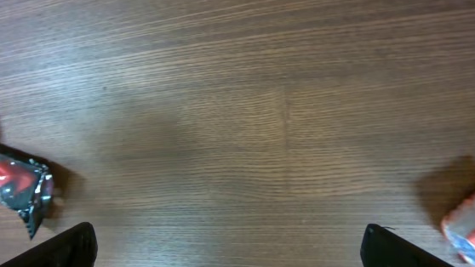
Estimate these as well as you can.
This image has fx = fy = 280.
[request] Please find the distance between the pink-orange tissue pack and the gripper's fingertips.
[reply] 21.0 cm
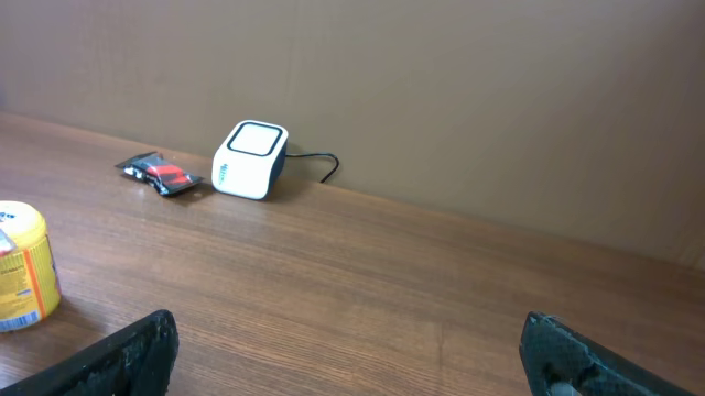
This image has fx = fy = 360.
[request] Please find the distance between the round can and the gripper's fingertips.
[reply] 31.2 cm
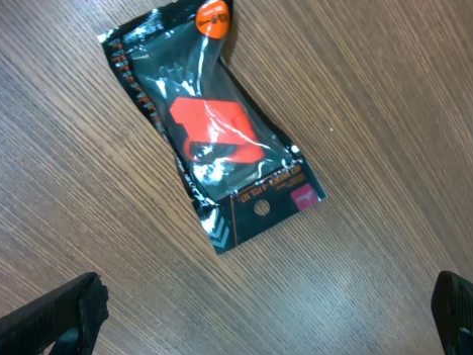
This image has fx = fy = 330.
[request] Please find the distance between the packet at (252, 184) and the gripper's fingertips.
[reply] 11.4 cm
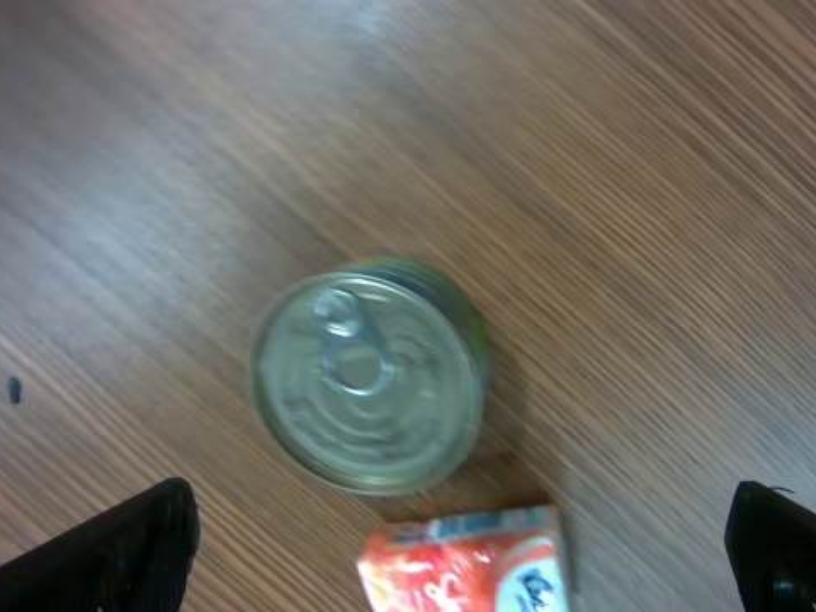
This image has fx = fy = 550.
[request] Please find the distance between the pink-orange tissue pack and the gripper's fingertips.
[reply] 10.7 cm
